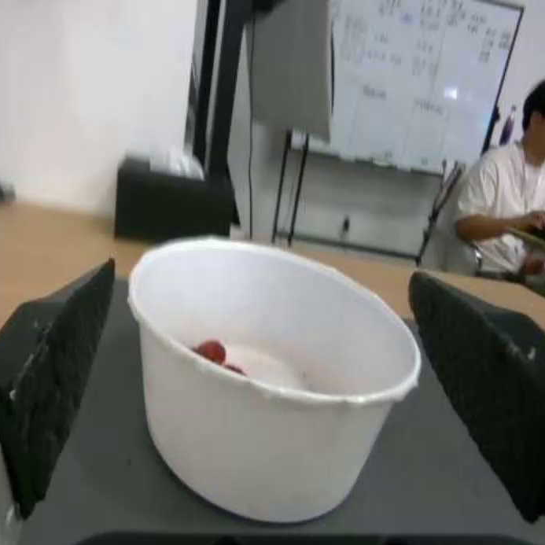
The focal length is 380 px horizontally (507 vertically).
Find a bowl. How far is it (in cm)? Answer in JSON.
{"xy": [271, 394], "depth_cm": 22.2}
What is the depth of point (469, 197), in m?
1.98
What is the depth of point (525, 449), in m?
0.08
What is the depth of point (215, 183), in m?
0.70
